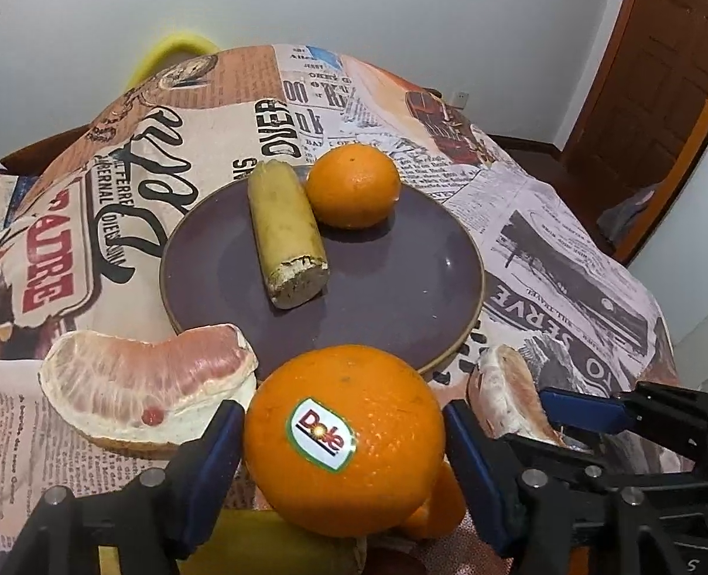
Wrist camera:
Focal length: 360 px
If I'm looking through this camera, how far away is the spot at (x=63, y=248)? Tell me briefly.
Depth: 19.8 cm.
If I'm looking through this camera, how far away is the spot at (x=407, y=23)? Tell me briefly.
Depth: 119.0 cm.
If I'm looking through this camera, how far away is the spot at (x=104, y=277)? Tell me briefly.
Depth: 18.3 cm.
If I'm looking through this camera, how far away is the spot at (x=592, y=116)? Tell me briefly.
Depth: 162.2 cm.
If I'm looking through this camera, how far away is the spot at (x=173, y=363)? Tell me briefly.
Depth: 13.7 cm.
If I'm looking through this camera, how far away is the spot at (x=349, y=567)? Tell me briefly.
Depth: 9.6 cm.
